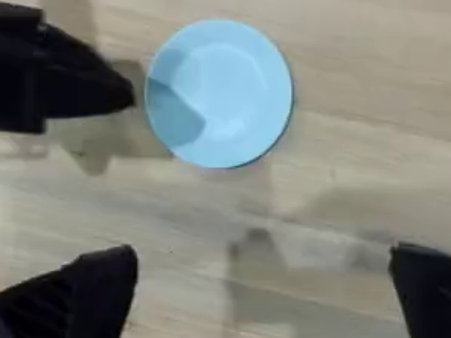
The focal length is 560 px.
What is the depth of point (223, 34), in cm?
43.0
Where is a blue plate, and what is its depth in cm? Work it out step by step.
Location: (218, 92)
Endpoints: (143, 94), (293, 94)
Span in the image = 293 − 143 = 150 px
Actual span ≈ 11.6 cm
Distance = focal length × actual span ÷ span in the image = 560 × 11.6 ÷ 150 = 43.3 cm
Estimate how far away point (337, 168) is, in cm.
43.6
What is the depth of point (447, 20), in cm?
42.6
